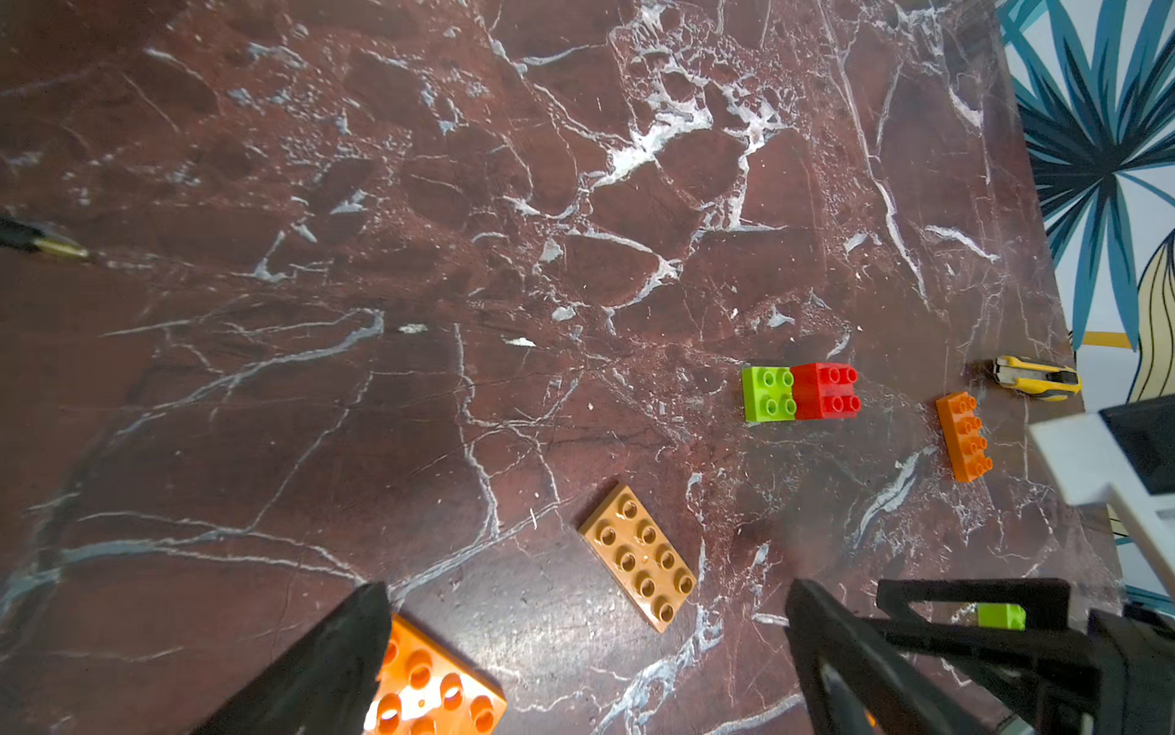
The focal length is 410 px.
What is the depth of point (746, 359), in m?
0.26
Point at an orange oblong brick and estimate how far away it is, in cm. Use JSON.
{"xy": [973, 463], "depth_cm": 33.6}
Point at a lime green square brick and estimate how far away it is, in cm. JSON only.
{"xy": [768, 402], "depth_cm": 24.8}
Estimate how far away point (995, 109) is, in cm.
47.0
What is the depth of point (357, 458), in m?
0.17
